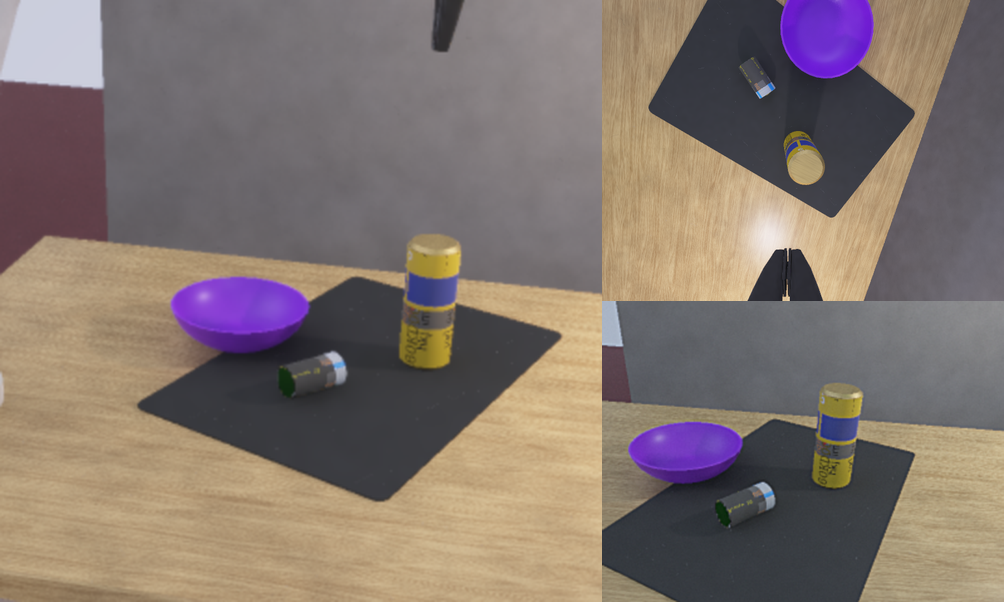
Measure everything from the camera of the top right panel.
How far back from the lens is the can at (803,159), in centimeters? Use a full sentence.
Along the camera's viewing axis, the can at (803,159) is 34.9 centimeters out.
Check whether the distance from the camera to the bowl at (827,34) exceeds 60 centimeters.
No
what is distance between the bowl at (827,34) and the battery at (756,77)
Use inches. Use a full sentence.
Measured in 3D, the distance from the bowl at (827,34) to the battery at (756,77) is 5.6 inches.
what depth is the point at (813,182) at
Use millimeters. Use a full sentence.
The point at (813,182) appears at a camera distance of 362 millimeters.
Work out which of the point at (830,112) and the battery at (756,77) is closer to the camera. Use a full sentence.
Of the point at (830,112) and the battery at (756,77), the shallower in depth is the battery at (756,77).
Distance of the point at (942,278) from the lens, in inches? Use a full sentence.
From the lens, the point at (942,278) is about 28.9 inches away.
